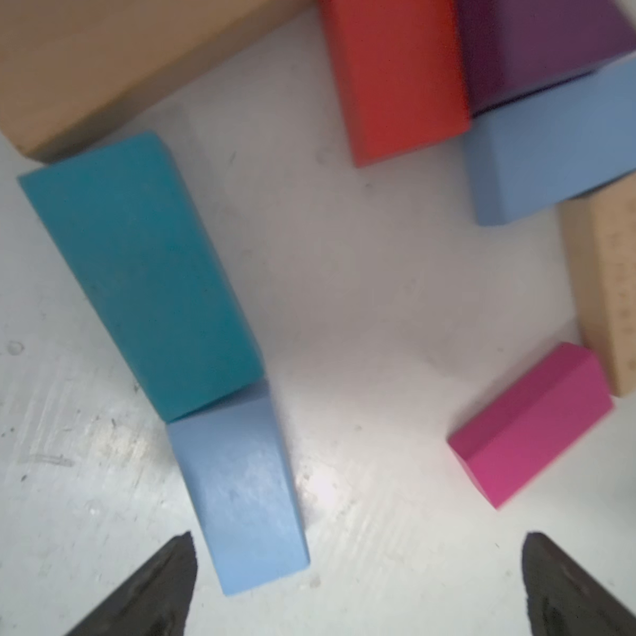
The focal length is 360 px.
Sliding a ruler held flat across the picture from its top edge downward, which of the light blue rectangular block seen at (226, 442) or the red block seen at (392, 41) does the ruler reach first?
The red block.

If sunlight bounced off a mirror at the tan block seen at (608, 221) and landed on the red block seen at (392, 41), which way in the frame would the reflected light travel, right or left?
Left.

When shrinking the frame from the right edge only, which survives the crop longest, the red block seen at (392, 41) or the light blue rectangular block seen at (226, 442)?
The light blue rectangular block.

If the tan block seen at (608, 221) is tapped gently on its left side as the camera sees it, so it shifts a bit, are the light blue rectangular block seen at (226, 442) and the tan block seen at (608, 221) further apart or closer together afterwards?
Further apart.

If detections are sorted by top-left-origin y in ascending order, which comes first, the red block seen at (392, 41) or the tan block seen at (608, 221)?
The red block.

